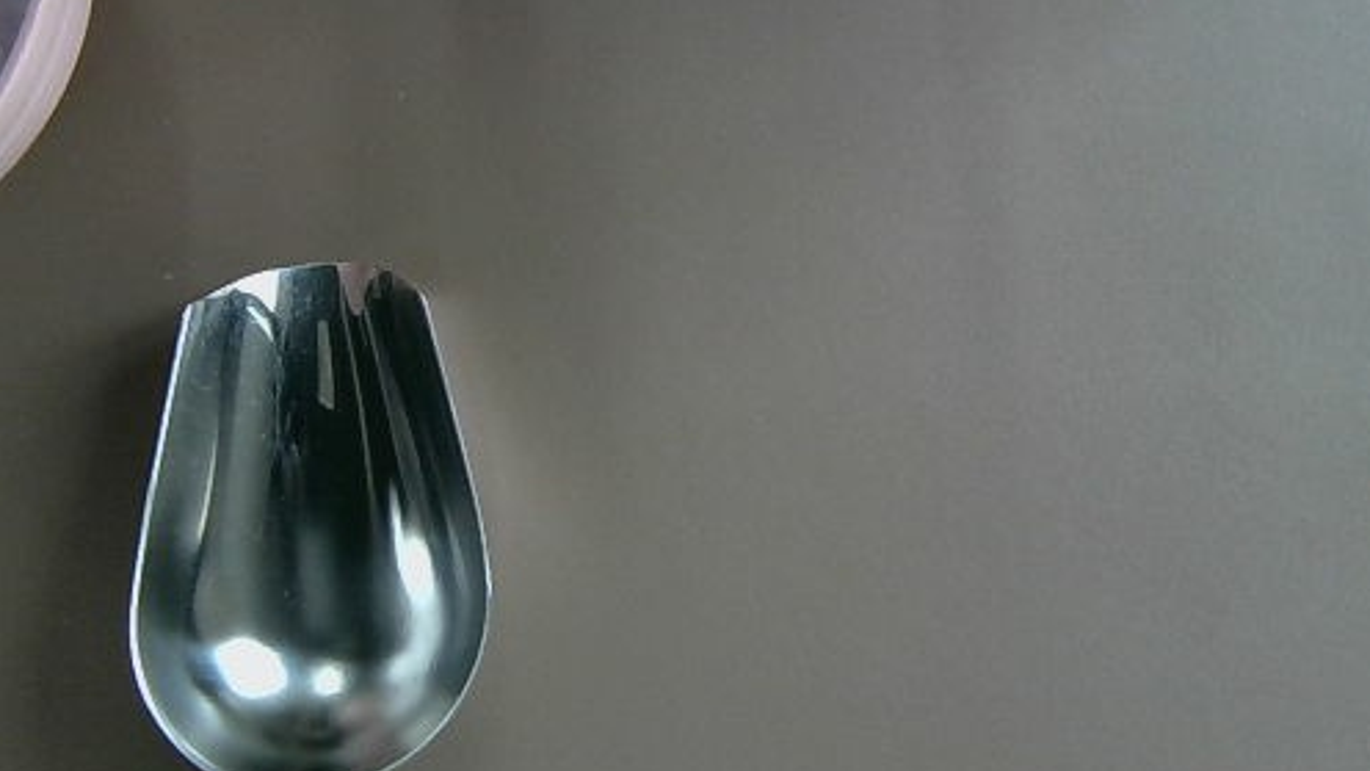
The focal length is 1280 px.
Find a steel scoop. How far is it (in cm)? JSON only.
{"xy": [316, 523], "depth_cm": 36.4}
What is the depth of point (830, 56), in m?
0.400
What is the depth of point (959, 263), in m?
0.399
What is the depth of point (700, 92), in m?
0.398
